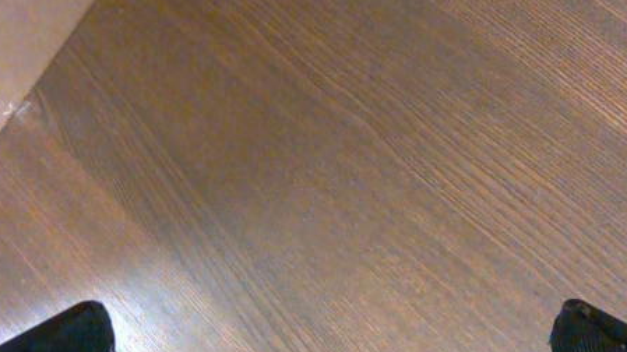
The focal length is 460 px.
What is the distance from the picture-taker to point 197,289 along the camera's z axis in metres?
0.366

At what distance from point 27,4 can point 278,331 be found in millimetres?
328

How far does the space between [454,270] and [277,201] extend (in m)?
0.139

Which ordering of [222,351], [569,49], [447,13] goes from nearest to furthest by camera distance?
[569,49], [447,13], [222,351]

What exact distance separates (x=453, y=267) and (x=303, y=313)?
11.4 centimetres

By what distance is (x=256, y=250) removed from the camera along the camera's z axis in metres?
0.354

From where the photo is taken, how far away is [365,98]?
33.6 cm

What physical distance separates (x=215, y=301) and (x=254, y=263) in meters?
0.044

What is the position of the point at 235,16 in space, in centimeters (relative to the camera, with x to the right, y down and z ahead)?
(-6.4, -13.1, 37.1)

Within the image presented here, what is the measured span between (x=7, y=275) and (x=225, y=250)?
0.708ft

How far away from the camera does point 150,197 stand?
38.4 cm

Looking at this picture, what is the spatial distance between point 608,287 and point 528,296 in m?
0.050

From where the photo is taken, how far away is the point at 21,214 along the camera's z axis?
1.381ft

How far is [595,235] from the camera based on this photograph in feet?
0.941

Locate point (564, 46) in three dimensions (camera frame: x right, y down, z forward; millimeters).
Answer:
(173, -89, 298)

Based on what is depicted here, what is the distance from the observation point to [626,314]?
0.916 feet

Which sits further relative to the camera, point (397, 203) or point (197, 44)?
point (197, 44)

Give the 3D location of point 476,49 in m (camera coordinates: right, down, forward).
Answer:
(0.117, -0.090, 0.315)

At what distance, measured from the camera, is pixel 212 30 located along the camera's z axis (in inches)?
14.82

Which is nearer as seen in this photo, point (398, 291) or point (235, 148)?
point (398, 291)

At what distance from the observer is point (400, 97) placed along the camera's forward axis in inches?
12.94

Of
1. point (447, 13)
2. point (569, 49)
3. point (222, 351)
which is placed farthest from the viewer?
point (222, 351)

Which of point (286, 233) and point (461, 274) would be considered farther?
point (286, 233)
